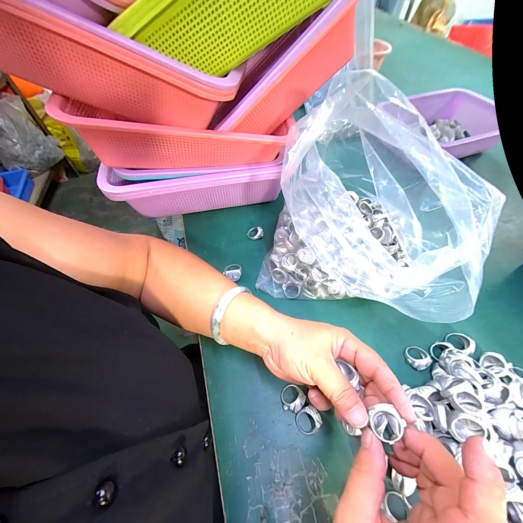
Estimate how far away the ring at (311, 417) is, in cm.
23.7
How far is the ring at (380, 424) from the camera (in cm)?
16.9
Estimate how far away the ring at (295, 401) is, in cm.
24.7
